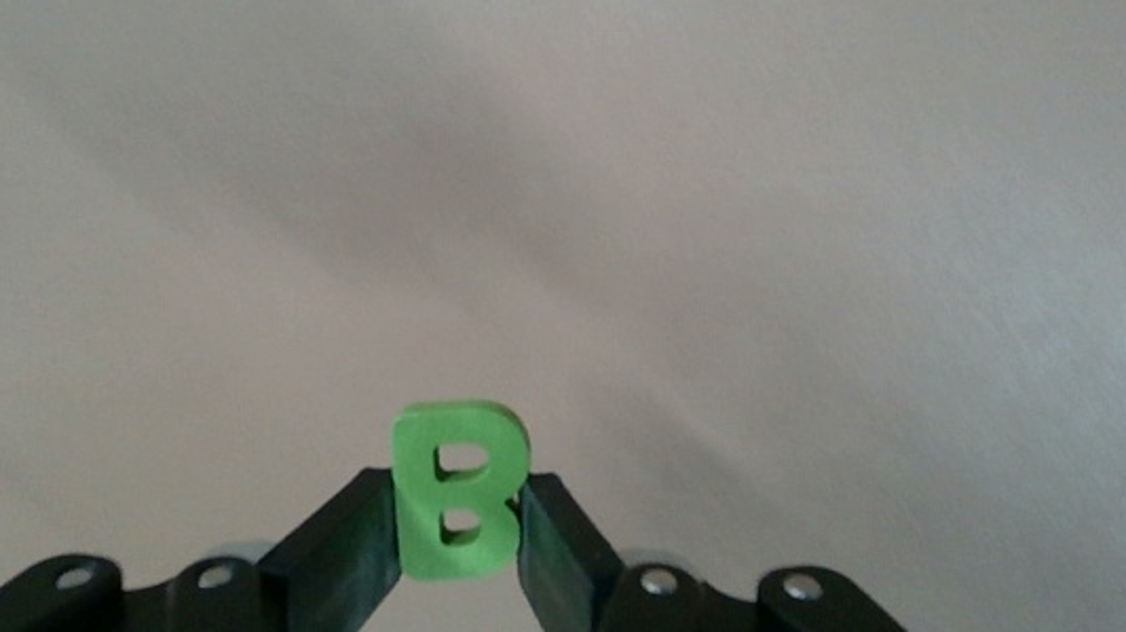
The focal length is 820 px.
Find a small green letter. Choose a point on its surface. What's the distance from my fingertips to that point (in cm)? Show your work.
Where the fingertips would meet: at (460, 532), depth ≈ 16.4 cm
Small green letter: at (436, 552), depth ≈ 14.2 cm
Ahead = object depth - fingertip depth = 14.2 - 16.4 = -2.2 cm
Right of the fingertips ≈ -0.3 cm
Down from the fingertips ≈ -0.5 cm
Total distance = √(ahead² + right² + down²) = √((-2.2)² + (-0.3)² + (-0.5)²) = 2.3 cm
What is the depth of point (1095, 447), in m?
0.22
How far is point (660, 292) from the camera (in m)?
0.24
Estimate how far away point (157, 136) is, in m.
0.26
